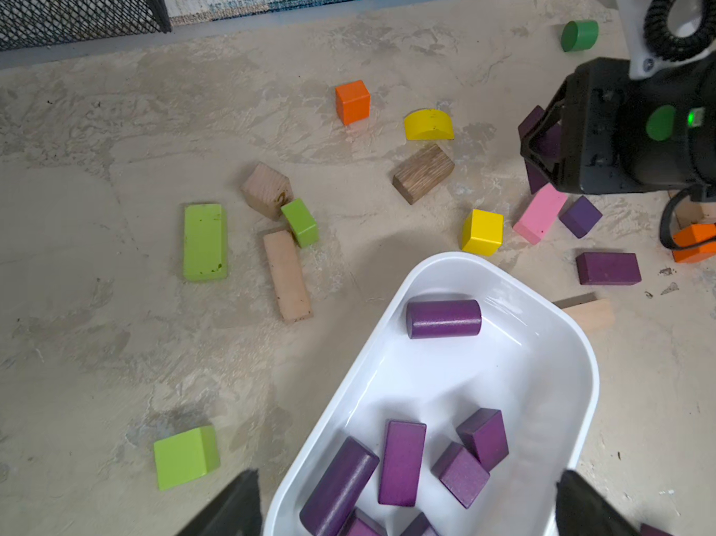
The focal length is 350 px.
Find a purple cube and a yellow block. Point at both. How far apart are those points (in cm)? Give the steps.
Purple cube: at (404, 434), depth: about 25.8 cm
Yellow block: at (484, 224), depth: about 31.5 cm
Offset in the image plane: about 17.1 cm
Depth offset = 31.5 - 25.8 = 5.7 cm
Distance = sqrt(offset in the image plane^2 + depth offset^2) = sqrt(17.1^2 + 5.7^2) = 18.0 cm
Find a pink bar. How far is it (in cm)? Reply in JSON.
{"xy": [539, 217], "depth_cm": 34.6}
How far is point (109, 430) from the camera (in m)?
0.254
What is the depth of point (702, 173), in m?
0.162
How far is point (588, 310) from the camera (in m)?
0.324
